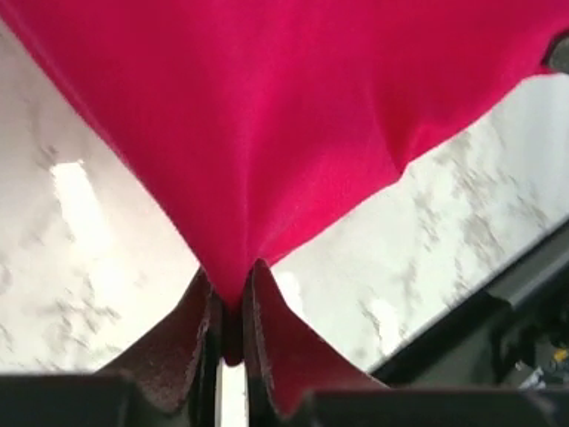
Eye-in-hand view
1. Which of point [24, 246] or point [431, 122] is the shorter distance from the camera?
Point [24, 246] is the nearer one.
2. What's the distance to point [374, 234] from the camera position (centimetres)?
I'd estimate 33.2 centimetres.
3. What's the camera's distance to point [64, 226] (centimetres)?
Around 21.3 centimetres.
4. Point [516, 426] or point [122, 291]: which one is nearer the camera?
Point [516, 426].
5. How far away from the viewer does point [308, 153] sit (centimetres)?
That's 21.1 centimetres.
6. Estimate the distance that separates point [122, 291] and point [64, 226]. (Unit: centimetres)
approx 3.9 centimetres
7. How far apart, point to point, are point [431, 122] and point [308, 153] (centimetres)?
Roughly 6.2 centimetres.
8. what is distance between point [516, 426] and point [374, 234]
(Unit: centimetres)
Best guess: 30.1 centimetres.
